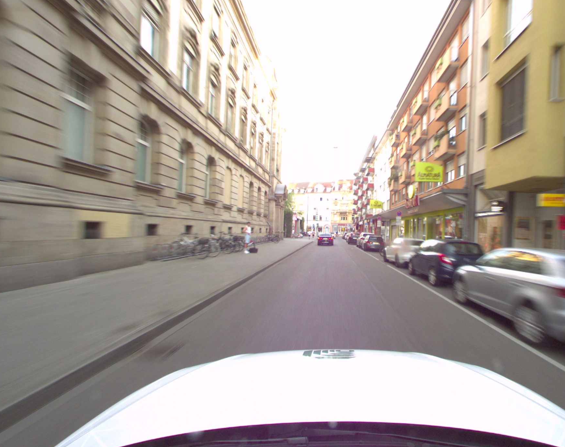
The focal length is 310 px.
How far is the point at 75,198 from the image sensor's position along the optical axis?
9136 millimetres

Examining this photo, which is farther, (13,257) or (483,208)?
(483,208)

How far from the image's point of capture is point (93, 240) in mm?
9576

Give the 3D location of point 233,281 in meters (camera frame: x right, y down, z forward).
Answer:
(-1.26, 1.58, 8.89)

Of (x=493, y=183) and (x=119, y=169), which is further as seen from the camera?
(x=493, y=183)

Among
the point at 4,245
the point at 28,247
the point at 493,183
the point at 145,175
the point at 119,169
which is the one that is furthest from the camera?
the point at 145,175

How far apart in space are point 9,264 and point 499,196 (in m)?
18.8

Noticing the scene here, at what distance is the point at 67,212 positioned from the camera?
329 inches

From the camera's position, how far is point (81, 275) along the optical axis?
29.6 feet

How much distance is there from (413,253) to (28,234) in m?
11.1

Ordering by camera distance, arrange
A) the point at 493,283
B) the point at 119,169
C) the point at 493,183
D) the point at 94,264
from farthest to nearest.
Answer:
the point at 493,183 → the point at 119,169 → the point at 94,264 → the point at 493,283

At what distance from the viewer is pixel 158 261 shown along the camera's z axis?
1281 cm

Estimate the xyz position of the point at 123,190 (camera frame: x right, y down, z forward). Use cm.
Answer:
(-511, -108, 1125)

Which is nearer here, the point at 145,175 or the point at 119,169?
the point at 119,169

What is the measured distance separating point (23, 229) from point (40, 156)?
175cm

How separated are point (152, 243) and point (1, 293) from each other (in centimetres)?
694

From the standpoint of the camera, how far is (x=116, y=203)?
10.7m

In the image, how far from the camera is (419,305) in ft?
21.0

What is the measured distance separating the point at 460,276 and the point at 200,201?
15.1 metres

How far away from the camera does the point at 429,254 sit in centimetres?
953

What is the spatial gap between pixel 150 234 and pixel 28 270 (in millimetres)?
6707

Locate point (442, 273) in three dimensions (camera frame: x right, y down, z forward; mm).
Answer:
(4742, 1442, 8662)

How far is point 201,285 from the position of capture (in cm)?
816
